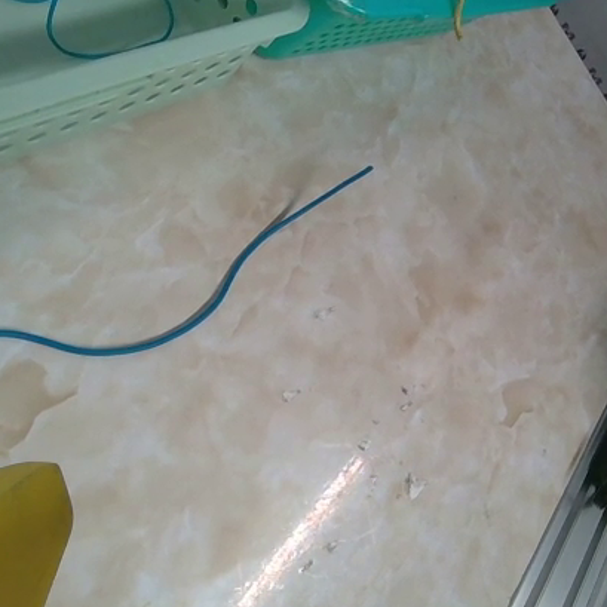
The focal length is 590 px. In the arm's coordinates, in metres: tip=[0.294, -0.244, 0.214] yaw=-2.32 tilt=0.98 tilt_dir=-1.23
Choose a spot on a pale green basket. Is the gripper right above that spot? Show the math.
Pale green basket: at (115, 71)
Going straight down, the gripper lands at: (90, 501)
Gap right in the image ≈ -0.034 m, after correcting for the viewing angle (in raw pixels, the point is right of the landing spot)
Gap up in the image ≈ 0.147 m
Image right, in the arm's axes = (cos(yaw), sin(yaw)) = (cos(-2.32), sin(-2.32)) = (-0.681, -0.732)
Image up, in the arm's axes = (-sin(yaw), cos(yaw)) = (0.732, -0.681)
Move = gap right · image right + gap up · image up = -0.034 · (-0.681, -0.732) + 0.147 · (0.732, -0.681) = (0.131, -0.075) m
Goal = tip + move = (0.294, -0.244) + (0.131, -0.075) = (0.425, -0.319) m
Length of the move = √(0.131² + (-0.075)²) = 0.151 m
Lined up (within 0.02 m)? 0.151 ≥ 0.02, so no
